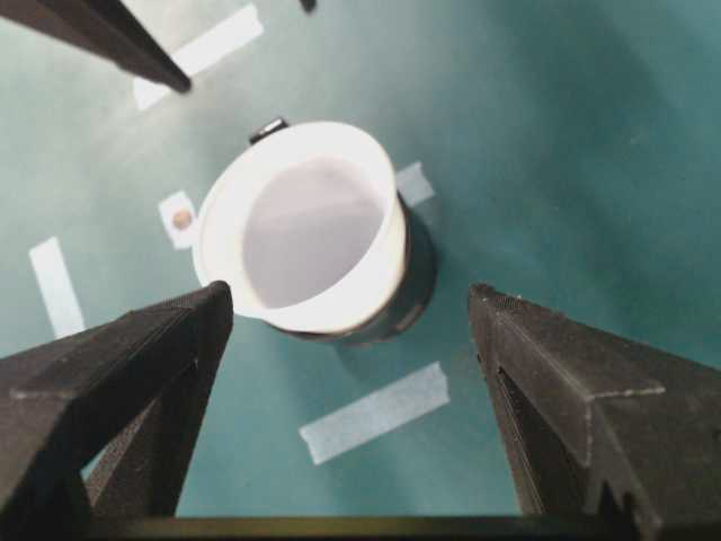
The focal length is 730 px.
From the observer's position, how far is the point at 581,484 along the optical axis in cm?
11.6

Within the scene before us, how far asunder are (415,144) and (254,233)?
10.3cm

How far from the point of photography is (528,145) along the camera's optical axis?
0.333 metres

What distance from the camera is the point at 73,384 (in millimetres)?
93

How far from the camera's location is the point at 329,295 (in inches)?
9.82

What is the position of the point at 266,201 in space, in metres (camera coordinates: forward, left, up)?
(0.287, 0.035, 0.031)

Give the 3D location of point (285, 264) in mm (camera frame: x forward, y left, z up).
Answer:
(281, 27, 7)

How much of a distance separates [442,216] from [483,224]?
2.0cm

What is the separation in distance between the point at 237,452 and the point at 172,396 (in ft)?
0.741

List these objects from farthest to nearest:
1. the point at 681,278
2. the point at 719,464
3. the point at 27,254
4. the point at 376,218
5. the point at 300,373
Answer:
the point at 27,254
the point at 300,373
the point at 681,278
the point at 376,218
the point at 719,464

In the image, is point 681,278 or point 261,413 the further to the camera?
point 261,413

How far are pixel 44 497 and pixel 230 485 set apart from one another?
10.77 inches

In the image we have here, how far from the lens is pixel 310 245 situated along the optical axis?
0.280 m

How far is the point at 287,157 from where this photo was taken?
0.280m

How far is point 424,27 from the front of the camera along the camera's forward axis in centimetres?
35.8

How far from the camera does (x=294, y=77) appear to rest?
37.3cm

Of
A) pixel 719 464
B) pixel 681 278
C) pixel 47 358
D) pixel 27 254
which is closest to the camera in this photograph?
pixel 719 464

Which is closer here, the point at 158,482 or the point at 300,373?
the point at 158,482

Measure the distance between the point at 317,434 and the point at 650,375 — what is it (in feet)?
0.835

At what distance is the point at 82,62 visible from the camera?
411mm

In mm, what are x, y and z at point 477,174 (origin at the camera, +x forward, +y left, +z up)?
(338, -56, 50)
